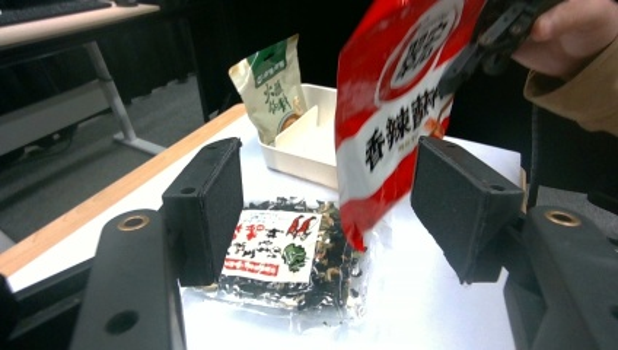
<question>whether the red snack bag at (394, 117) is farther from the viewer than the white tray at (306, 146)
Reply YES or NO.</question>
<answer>NO</answer>
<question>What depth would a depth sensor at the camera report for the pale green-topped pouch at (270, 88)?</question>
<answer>Approximately 47.5 centimeters</answer>
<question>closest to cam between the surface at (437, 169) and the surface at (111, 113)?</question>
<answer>The surface at (437, 169)</answer>
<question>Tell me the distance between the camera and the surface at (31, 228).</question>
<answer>Approximately 134.5 centimeters</answer>
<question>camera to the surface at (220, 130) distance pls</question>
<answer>Approximately 63.8 centimeters</answer>
